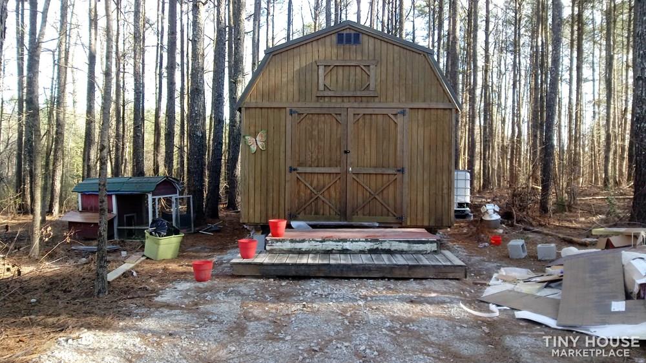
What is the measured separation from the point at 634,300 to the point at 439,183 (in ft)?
14.2

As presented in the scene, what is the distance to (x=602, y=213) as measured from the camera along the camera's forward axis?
10.4m

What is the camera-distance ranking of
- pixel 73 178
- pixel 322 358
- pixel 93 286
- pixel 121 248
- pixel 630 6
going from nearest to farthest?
pixel 322 358, pixel 93 286, pixel 121 248, pixel 630 6, pixel 73 178

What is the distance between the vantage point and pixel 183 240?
9273 mm

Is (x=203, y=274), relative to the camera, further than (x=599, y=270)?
Yes

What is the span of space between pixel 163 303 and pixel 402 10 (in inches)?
590

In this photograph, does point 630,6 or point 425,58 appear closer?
point 425,58

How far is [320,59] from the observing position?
7.99m

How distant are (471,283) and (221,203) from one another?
1241cm

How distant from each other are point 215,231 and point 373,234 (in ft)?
17.2

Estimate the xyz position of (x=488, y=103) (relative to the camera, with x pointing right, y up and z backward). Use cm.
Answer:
(832, 394, -2088)

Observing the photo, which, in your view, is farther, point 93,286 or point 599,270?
point 93,286

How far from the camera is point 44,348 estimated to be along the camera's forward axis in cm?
336

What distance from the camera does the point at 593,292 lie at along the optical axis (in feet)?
13.2

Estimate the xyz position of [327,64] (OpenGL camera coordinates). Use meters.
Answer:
(0.08, 2.25, -7.96)

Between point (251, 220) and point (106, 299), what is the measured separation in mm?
3550

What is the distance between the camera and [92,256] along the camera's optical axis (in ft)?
23.6

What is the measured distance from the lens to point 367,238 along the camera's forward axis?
20.8 ft

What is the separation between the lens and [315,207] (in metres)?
8.02

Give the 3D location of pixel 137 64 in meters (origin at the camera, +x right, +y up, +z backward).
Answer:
(-7.52, 4.72, -16.83)

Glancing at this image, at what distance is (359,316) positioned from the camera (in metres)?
4.29

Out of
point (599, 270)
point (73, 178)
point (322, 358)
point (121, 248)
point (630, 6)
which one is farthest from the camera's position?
point (73, 178)

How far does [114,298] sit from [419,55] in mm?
6502
